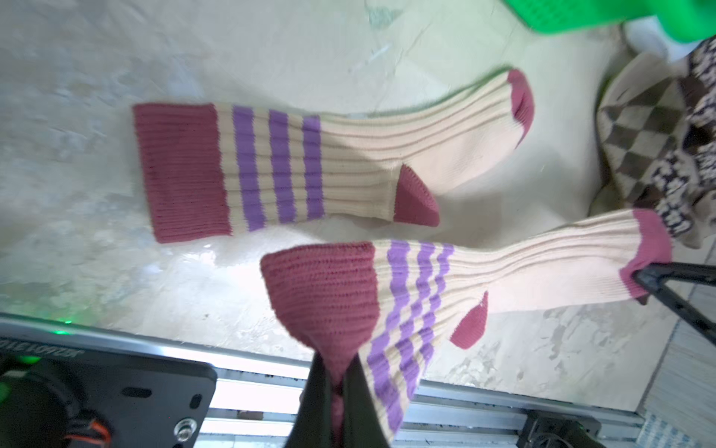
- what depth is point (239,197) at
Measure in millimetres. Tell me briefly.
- Maybe 160 mm.
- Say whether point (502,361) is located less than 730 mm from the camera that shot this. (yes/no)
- Yes.
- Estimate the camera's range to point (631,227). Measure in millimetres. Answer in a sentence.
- I'd say 190 mm.
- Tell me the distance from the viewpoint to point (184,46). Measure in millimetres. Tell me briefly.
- Approximately 141 mm.
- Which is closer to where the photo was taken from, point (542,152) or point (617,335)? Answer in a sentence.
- That's point (542,152).
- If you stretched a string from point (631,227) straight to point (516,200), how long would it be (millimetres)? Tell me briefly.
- Roughly 82 mm.
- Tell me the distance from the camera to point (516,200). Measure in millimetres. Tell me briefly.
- 256 mm or so.
